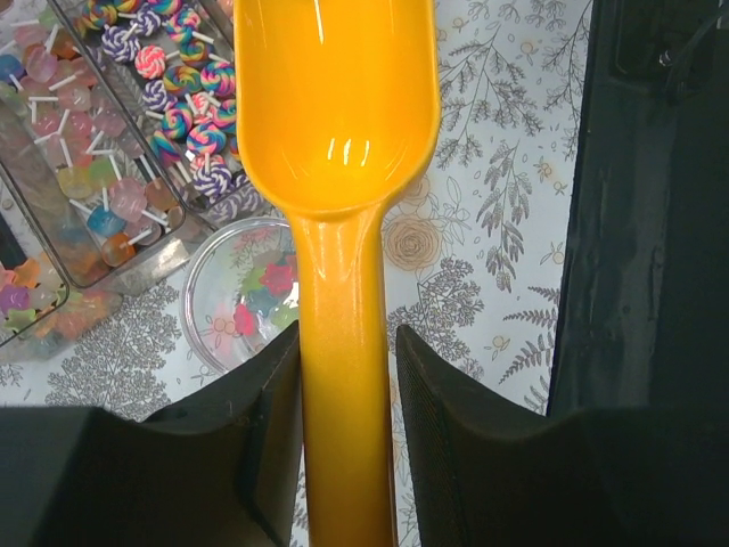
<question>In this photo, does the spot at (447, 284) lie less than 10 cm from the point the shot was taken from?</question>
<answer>nope</answer>
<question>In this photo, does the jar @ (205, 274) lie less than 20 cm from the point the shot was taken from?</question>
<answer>nope</answer>
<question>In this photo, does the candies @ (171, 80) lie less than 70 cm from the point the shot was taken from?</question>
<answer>yep</answer>
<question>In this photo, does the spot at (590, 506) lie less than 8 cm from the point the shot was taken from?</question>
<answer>yep</answer>
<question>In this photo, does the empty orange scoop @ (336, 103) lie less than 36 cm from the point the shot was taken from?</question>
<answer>yep</answer>
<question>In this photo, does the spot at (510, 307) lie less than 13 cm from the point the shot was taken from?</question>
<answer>nope</answer>
